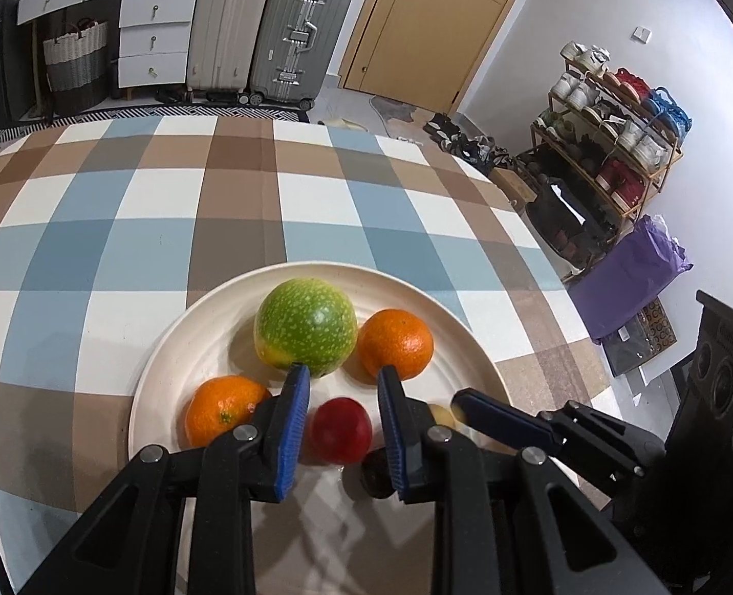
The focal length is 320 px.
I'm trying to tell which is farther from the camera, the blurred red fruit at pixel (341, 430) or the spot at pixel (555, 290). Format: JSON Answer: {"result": "spot at pixel (555, 290)"}
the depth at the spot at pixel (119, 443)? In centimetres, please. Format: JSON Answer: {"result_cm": 11.9}
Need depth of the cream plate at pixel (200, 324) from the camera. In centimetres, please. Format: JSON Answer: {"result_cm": 15.5}
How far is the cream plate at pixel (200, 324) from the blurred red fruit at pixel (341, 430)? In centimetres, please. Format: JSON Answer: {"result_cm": 9.4}
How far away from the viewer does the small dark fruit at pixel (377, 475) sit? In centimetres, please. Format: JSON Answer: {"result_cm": 14.3}
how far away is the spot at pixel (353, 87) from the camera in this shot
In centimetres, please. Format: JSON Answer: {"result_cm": 213.4}
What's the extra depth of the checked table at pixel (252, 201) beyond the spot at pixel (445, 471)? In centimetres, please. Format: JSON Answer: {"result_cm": 19.3}
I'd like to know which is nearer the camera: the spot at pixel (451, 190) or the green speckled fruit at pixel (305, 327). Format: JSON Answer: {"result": "green speckled fruit at pixel (305, 327)"}
